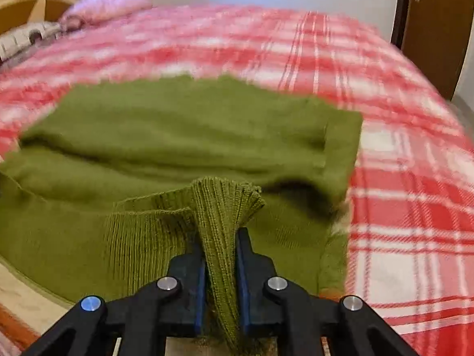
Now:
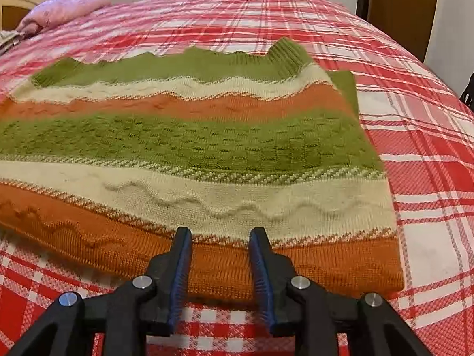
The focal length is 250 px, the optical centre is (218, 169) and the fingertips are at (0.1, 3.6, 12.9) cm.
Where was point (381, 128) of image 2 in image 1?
[377, 165]
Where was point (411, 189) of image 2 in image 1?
[388, 222]
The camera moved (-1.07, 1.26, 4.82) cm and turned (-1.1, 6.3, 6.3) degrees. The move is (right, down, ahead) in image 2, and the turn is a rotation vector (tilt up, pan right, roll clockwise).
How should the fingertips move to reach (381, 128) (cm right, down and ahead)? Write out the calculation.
Match in image 1: (377, 165)
Lens distortion: too large to triangulate
Depth ~ 18.8 cm
Right of the camera ~ 14.7 cm
Down from the camera ~ -3.7 cm
Offset = (right, down, depth) - fingertips = (14.7, -3.7, 18.8) - (0.1, 3.6, 12.9) = (14.6, -7.3, 5.9) cm
Between the fingers? no
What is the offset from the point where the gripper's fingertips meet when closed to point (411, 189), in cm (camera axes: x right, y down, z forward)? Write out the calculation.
Match in image 1: (388, 222)
Lens distortion: too large to triangulate
Depth ~ 13.9 cm
Right of the camera ~ 13.8 cm
Down from the camera ~ 1.4 cm
Offset = (right, down, depth) - fingertips = (13.8, 1.4, 13.9) - (0.1, 3.6, 12.9) = (13.7, -2.2, 1.0) cm
Between the fingers? no
